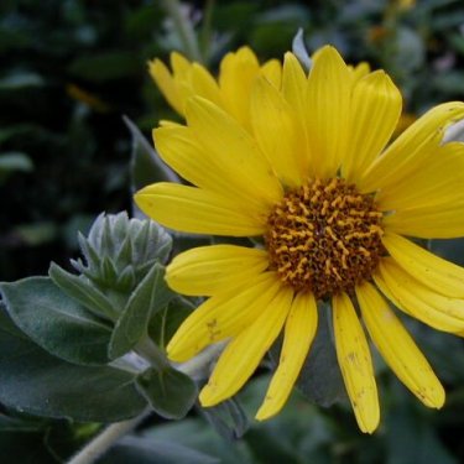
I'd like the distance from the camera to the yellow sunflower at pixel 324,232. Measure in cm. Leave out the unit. 26.6
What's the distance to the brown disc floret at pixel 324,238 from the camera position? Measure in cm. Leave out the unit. 26.6
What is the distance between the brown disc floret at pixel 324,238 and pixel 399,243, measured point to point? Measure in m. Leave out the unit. 0.016
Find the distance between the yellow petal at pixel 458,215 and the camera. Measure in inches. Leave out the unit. 9.7
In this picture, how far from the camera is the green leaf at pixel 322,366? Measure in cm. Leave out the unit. 26.2
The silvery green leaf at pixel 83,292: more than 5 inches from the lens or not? yes
